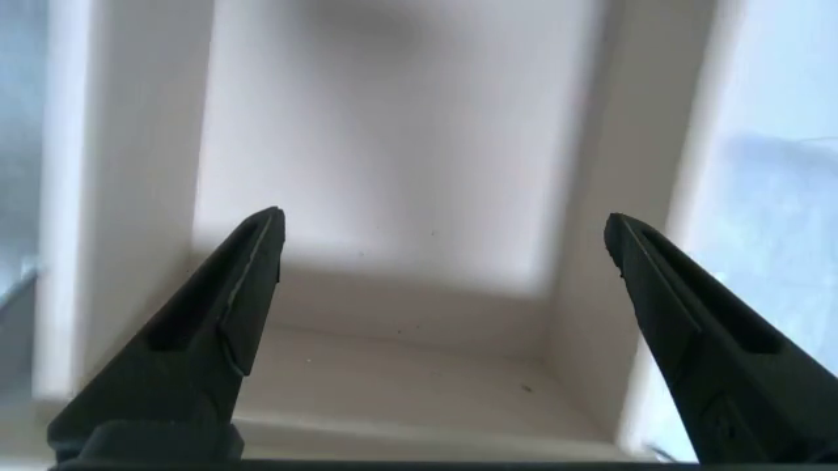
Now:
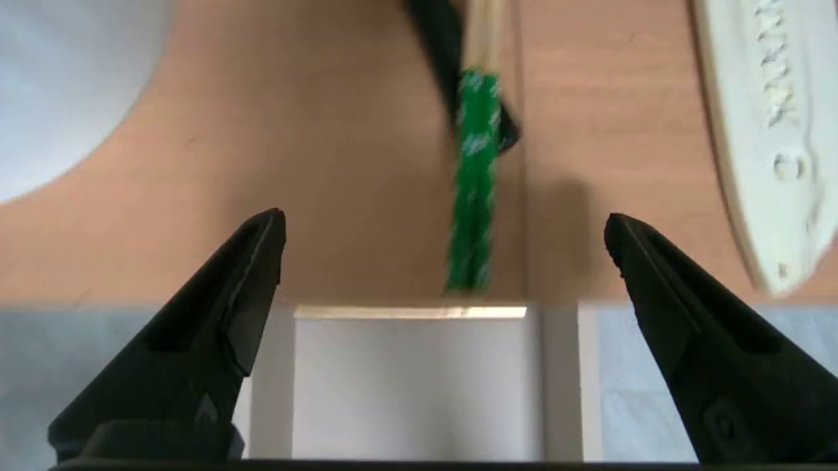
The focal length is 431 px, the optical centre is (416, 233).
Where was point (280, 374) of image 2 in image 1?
[187, 72]
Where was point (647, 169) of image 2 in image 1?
out of view
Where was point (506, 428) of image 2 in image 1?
[503, 227]
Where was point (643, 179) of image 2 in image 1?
out of view
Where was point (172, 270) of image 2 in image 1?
out of view
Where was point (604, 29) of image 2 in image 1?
out of view
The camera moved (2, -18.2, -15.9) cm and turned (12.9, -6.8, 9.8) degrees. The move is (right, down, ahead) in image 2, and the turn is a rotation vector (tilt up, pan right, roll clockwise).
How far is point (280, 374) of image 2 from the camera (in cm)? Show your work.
Match in image 1: (187, 72)
Lens distortion: small
With the camera's turn undone = (187, 72) rotated by (-12.9, 6.8, -9.8) degrees = (244, 213)
Parallax in y = 213 - 374 = -161 px
Pixels from centre = 213 - 233 = -20 px
Depth = (focal length * move down - pixels from centre * move ahead) / parallax = (431 * (-18.2) - (-20) * (-15.9)) / (-161) = (-7844.2 - 318) / (-161) = -8162.2 / (-161) = 50.7 cm
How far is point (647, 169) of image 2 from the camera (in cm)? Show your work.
Match in image 1: out of view, so can't triangulate
Estimated depth: about 17.4 cm
